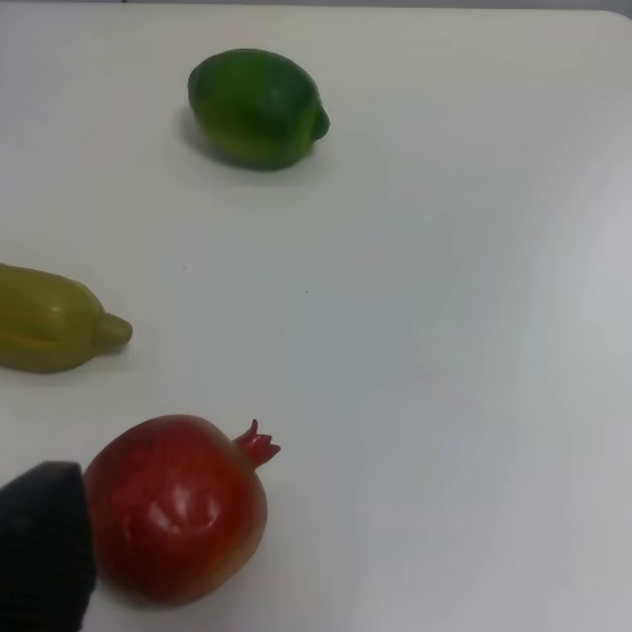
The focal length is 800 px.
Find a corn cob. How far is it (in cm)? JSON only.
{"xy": [44, 316], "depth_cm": 41.1}
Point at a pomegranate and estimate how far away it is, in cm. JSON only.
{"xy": [174, 507], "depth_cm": 30.7}
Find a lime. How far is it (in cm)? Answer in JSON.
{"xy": [257, 109], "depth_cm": 48.7}
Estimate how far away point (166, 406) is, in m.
0.432
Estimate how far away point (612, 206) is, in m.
0.535
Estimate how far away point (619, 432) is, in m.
0.428
